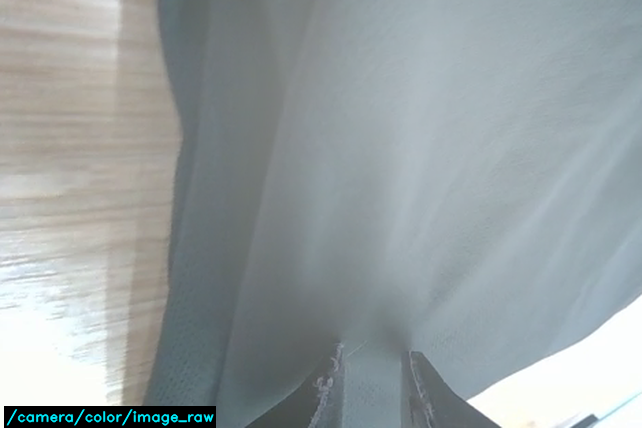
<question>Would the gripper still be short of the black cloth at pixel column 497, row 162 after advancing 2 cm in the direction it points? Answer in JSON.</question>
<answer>{"answer": true}</answer>
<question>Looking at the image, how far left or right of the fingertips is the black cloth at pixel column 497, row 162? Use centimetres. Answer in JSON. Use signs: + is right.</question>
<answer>{"right_cm": 3.3}</answer>
